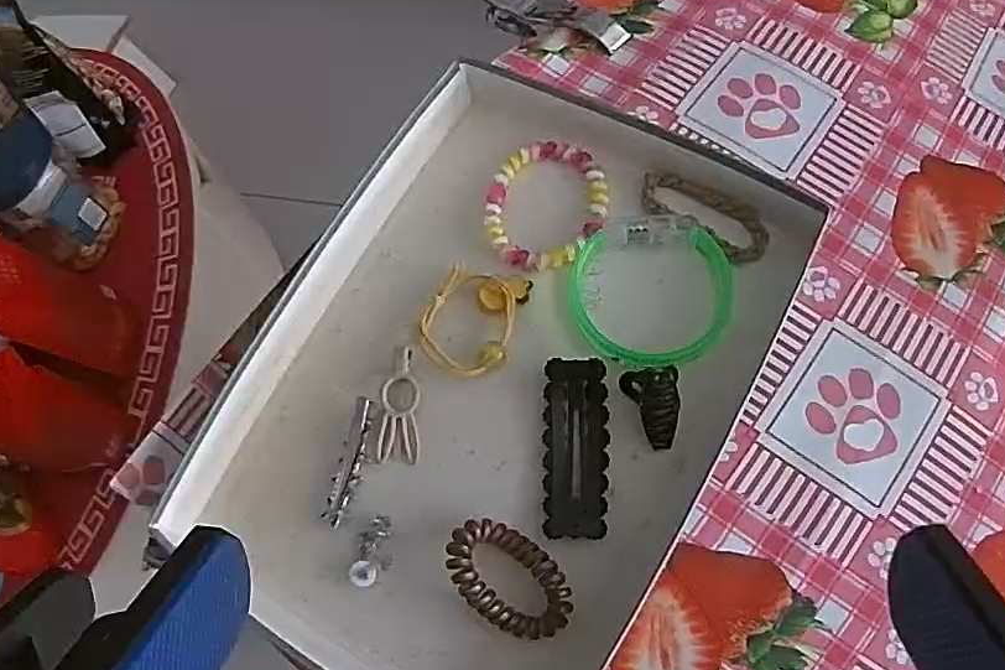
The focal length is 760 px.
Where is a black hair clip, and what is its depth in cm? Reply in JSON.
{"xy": [576, 387], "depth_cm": 34.2}
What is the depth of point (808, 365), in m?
0.35
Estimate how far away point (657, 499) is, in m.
0.33
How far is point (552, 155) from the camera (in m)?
0.39
